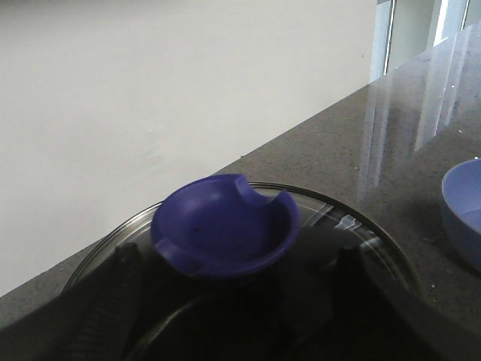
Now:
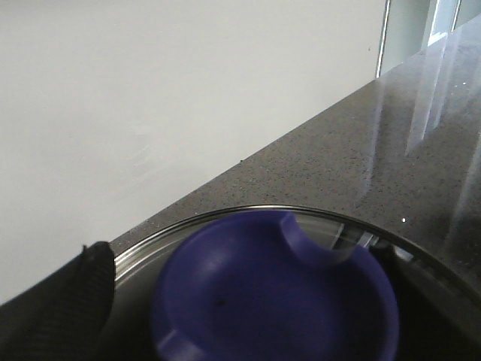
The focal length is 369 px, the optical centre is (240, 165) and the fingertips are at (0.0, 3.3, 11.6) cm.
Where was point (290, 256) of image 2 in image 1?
[241, 201]
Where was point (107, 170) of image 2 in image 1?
[122, 161]
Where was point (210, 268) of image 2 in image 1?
[190, 208]
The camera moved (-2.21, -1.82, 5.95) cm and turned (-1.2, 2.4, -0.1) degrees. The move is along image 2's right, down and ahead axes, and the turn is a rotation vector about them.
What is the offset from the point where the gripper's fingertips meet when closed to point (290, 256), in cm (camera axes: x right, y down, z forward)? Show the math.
Same point in image 1: (241, 201)
Lens distortion: small
With the camera's turn undone = (241, 201) rotated by (1.2, -2.4, 0.1) degrees = (225, 193)
Shift in x = 225 − 290 = -65 px
Pixels from centre = 225 − 240 = -15 px
Depth = (focal length × move right − pixels from centre × move ahead) / shift = (369 × (-2.21) − (-15) × 5.95) / (-65) = (-815.49 − (-89.25)) / (-65) = -726.24 / (-65) = 11.2 cm
Right of the camera = (x − centre x) × depth / focal length = (290 − 240) × 11.2 / 369 = 1.5 cm
Down from the camera = (y − centre y) × depth / focal length = (256 − 165) × 11.2 / 369 = 2.8 cm
Offset = (right, down, depth) − fingertips = (1.5, 2.8, 11.2) − (0.0, 3.3, 11.6) = (1.5, -0.5, -0.4) cm
Would closing now pinch that exact spot? yes
